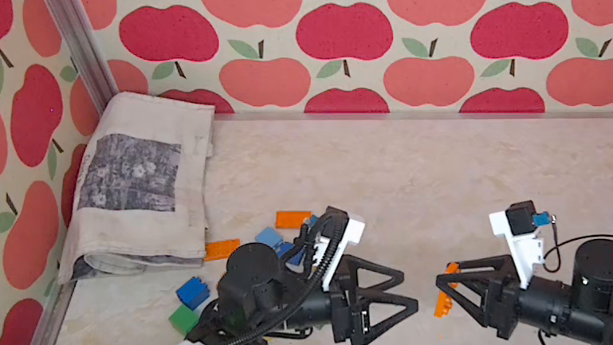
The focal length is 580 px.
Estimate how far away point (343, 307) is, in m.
0.658
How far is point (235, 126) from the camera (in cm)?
123.4
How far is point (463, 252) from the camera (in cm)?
103.2
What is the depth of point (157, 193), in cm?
106.0
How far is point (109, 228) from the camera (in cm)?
99.0
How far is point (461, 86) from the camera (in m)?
1.224
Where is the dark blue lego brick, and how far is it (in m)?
(191, 294), 0.952 m
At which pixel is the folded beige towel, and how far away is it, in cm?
(139, 203), 102.1 cm
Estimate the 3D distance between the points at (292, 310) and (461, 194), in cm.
60.7
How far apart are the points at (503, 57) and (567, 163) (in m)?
0.248
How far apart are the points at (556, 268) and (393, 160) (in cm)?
56.2
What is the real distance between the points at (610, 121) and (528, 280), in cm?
70.8
